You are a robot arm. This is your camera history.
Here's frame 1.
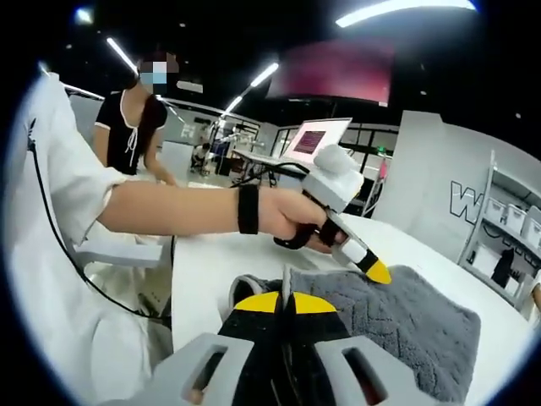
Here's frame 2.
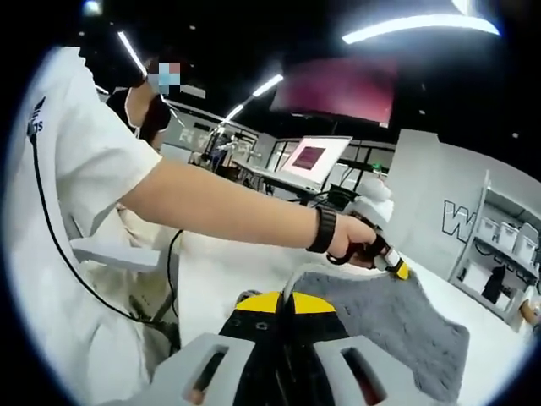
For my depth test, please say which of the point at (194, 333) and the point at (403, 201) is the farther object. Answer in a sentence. The point at (403, 201) lies farther out.
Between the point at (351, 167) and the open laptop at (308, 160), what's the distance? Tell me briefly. Roughly 355.1 cm in a straight line.
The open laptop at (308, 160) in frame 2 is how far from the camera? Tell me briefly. Looks like 71.5 cm.
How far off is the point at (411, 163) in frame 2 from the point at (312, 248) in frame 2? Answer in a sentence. They're about 294.4 cm apart.
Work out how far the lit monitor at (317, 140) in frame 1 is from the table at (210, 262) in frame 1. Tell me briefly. Somewhere around 62.1 cm.
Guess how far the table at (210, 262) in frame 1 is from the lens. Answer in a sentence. I'd say 19.0 cm.
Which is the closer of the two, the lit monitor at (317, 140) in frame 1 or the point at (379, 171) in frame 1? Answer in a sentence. The lit monitor at (317, 140) in frame 1 is closer to the camera.
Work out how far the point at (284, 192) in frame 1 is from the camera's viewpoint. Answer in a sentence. It's about 21.4 cm away.
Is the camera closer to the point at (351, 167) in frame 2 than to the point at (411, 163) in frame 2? No
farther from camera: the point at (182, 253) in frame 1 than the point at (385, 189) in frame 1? No
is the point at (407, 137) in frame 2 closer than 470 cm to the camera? Yes
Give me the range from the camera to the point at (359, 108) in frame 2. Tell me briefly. Maybe 52.2 cm.
